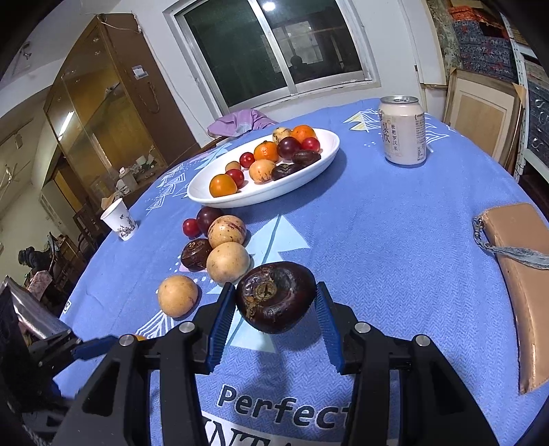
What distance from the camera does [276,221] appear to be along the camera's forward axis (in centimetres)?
25.1

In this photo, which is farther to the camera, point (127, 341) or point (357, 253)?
point (357, 253)

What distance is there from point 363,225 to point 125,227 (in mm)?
477

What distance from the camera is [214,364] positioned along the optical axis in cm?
6.9

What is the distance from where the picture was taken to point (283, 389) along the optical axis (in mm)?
113

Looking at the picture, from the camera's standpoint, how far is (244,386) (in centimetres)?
12.2

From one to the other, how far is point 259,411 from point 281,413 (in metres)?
0.016

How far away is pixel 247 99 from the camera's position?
133.6 cm

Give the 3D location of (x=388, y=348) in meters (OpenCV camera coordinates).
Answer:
(0.042, 0.043, 0.062)

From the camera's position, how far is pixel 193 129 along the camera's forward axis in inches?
54.75

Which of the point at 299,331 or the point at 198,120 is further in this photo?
the point at 198,120

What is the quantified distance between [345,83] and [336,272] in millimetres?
1461

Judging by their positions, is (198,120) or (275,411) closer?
(275,411)

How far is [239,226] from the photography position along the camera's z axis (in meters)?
0.229

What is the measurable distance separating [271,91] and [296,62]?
0.287 m

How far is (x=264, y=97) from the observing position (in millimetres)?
1293

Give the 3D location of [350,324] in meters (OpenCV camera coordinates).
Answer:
(0.032, 0.039, 0.081)

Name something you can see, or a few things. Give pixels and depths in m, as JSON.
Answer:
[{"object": "pale drink can", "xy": [403, 132], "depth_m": 0.205}, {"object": "white oval dish", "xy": [301, 172], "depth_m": 0.226}]
